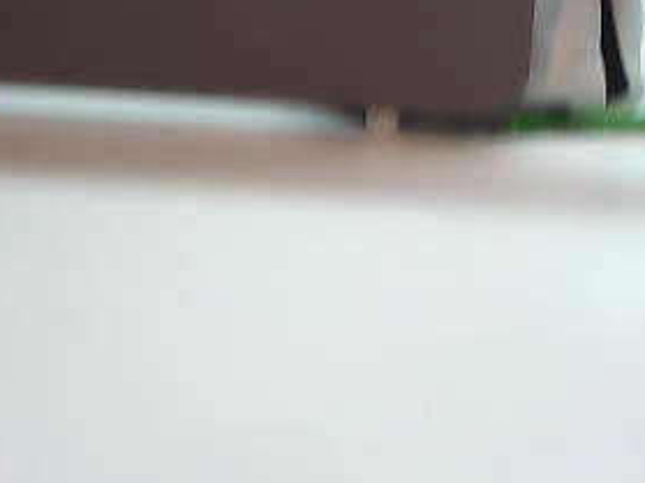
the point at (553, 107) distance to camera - 75.5 cm
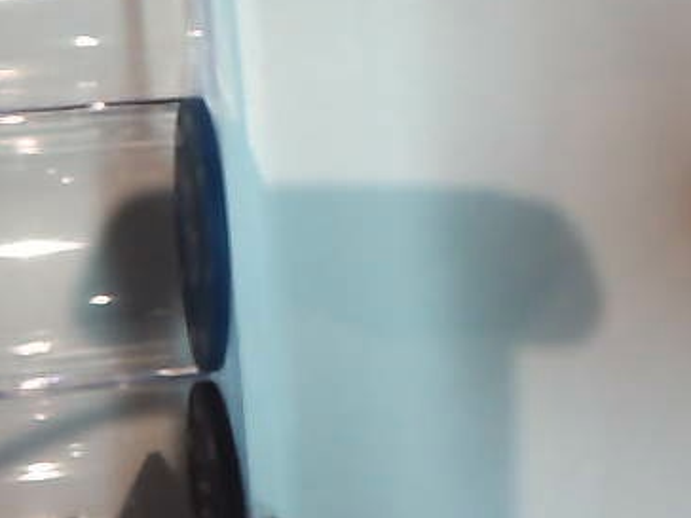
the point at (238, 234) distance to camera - 14.2 cm
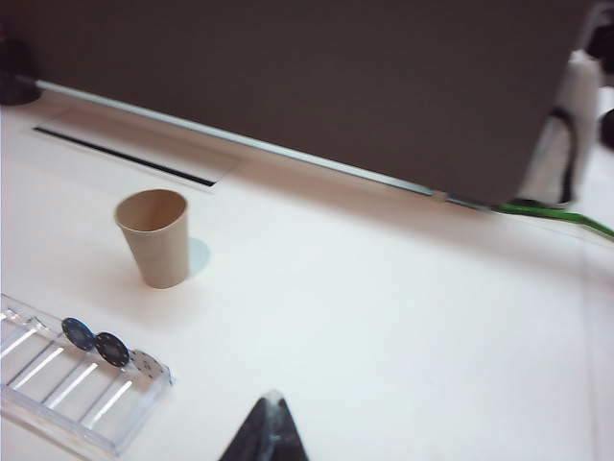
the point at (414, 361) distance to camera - 43.8 cm
